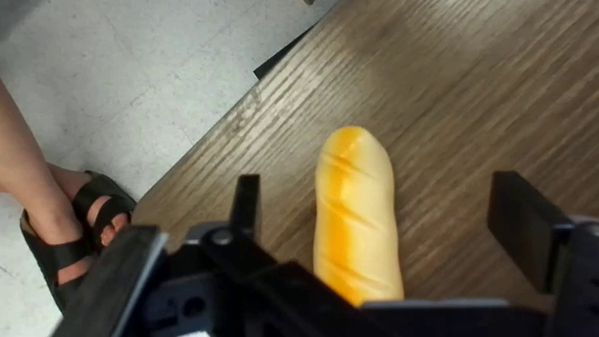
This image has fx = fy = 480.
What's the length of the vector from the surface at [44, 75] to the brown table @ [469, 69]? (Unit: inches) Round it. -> About 38in.
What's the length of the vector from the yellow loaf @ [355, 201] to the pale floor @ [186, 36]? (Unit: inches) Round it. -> About 32in.
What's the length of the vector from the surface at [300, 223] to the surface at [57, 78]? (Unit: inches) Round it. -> About 36in.
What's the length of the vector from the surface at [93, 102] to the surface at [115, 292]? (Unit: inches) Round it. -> About 37in.
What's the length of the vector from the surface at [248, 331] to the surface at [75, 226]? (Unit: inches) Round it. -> About 31in.
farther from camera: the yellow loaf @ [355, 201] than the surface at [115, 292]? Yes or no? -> Yes
